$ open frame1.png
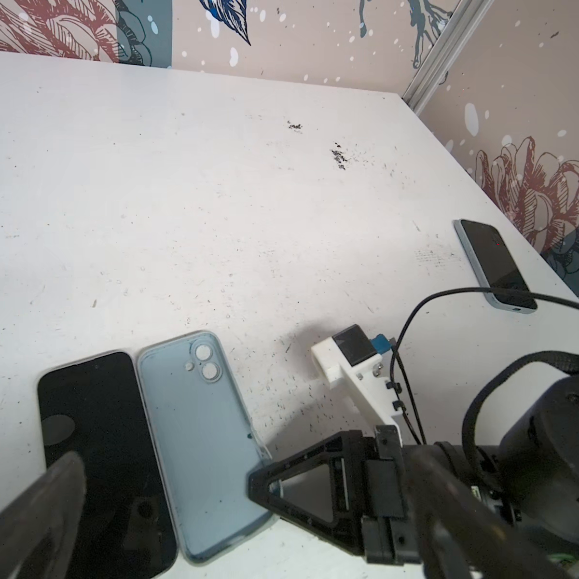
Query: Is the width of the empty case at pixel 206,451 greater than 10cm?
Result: no
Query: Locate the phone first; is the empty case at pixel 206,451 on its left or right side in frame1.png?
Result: right
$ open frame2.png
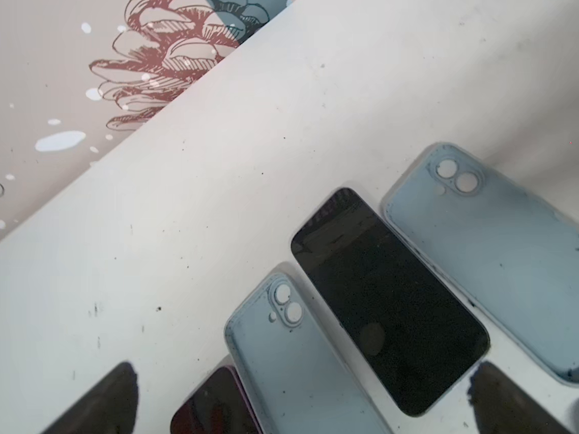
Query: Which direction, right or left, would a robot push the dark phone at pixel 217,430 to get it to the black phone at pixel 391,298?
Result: right
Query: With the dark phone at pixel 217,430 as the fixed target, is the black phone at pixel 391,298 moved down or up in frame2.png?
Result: down
